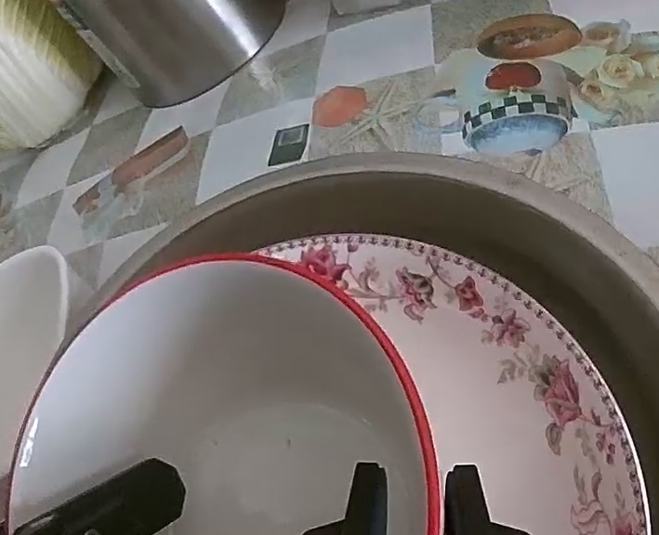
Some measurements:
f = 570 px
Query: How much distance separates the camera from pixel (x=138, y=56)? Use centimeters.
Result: ~34.0 centimeters
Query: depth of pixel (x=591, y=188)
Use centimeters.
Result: ~21.1 centimeters
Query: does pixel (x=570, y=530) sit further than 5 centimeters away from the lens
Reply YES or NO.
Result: YES
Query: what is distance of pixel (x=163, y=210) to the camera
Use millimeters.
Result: ~315 millimeters
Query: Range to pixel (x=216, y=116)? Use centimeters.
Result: ~33.8 centimeters
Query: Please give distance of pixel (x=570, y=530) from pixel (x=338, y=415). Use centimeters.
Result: ~7.1 centimeters
